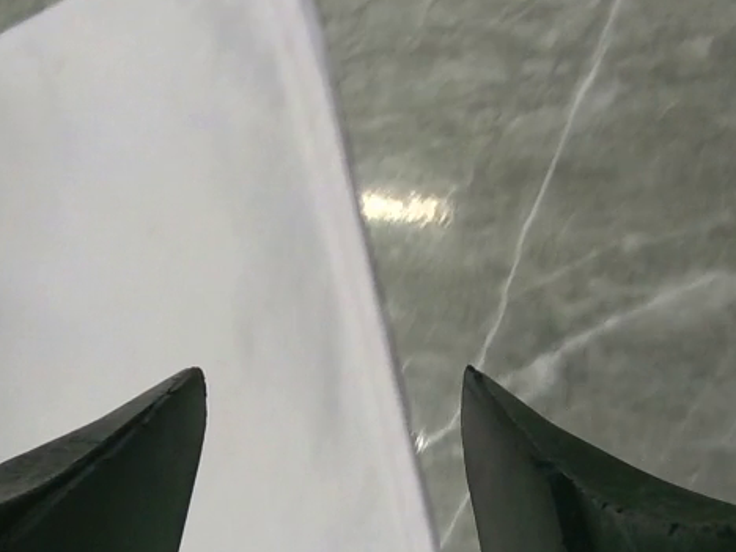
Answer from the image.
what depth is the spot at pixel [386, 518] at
I'd say 0.303 m.
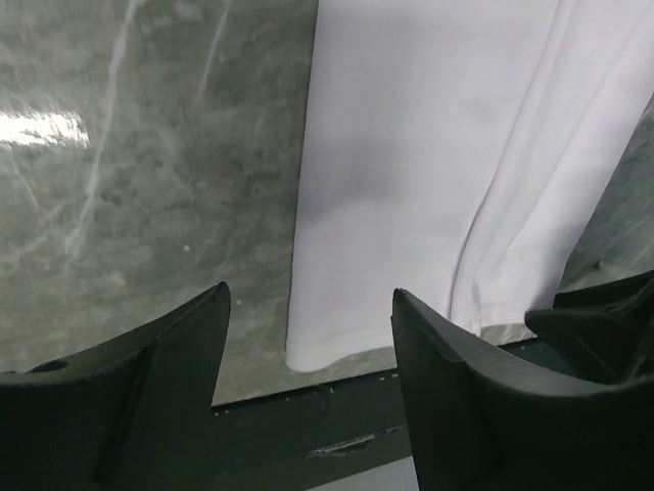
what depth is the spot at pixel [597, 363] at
I'd say 0.256 m.
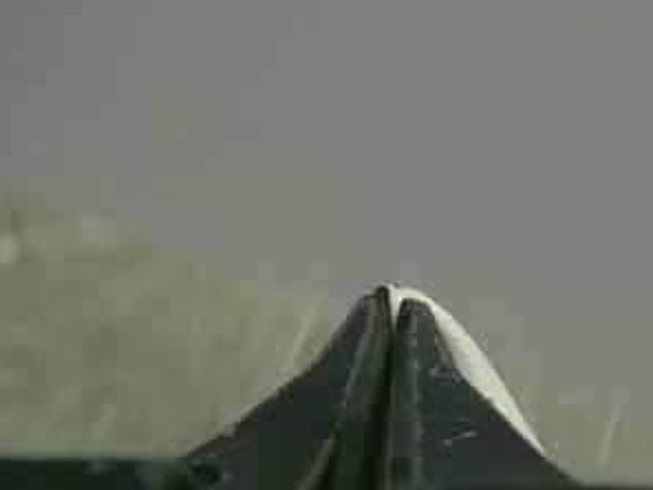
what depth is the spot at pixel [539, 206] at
I'd say 0.536 m.
